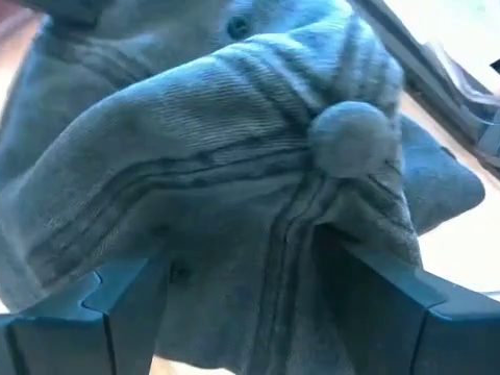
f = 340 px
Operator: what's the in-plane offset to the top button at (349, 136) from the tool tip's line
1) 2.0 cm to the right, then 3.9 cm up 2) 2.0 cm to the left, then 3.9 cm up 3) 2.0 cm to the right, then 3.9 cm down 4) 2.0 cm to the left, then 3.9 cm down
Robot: 1
